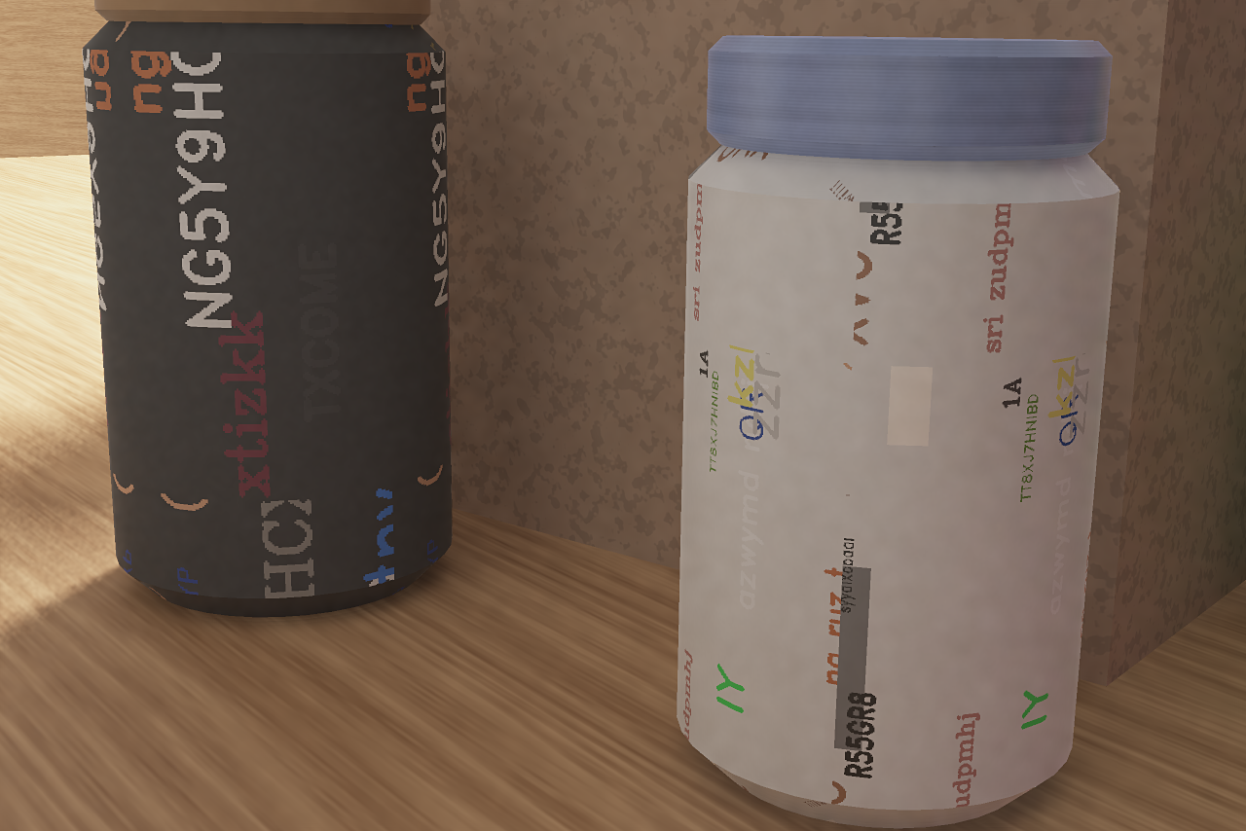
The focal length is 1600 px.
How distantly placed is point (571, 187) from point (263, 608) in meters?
0.11

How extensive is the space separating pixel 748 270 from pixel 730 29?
0.10 m

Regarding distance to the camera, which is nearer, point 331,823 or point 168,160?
point 331,823

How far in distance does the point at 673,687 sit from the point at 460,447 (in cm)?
11.2

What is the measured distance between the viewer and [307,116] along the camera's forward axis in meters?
0.28

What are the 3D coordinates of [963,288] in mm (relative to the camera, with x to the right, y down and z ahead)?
(43, -16, 203)

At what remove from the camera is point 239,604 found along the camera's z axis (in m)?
0.30

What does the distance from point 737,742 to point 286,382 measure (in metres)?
0.11

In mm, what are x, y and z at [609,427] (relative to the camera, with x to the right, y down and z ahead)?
(-3, 3, 339)

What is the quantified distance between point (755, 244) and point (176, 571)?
0.473ft

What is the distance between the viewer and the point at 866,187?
203 millimetres

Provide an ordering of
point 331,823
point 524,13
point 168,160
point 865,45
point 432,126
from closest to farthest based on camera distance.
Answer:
point 865,45 → point 331,823 → point 168,160 → point 432,126 → point 524,13

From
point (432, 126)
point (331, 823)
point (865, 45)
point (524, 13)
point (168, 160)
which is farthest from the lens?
point (524, 13)

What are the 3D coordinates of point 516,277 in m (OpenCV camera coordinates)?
(-0.023, -0.030, 0.349)

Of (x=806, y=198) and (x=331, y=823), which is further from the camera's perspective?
(x=331, y=823)

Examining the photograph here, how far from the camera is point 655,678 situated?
278 millimetres

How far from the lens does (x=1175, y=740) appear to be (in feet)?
0.84

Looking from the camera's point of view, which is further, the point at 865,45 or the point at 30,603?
the point at 30,603

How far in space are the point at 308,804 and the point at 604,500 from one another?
125 mm

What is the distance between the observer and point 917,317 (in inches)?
8.02

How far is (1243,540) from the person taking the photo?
0.33 m

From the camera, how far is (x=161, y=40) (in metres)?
0.28

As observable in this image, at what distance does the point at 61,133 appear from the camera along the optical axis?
328.3 centimetres
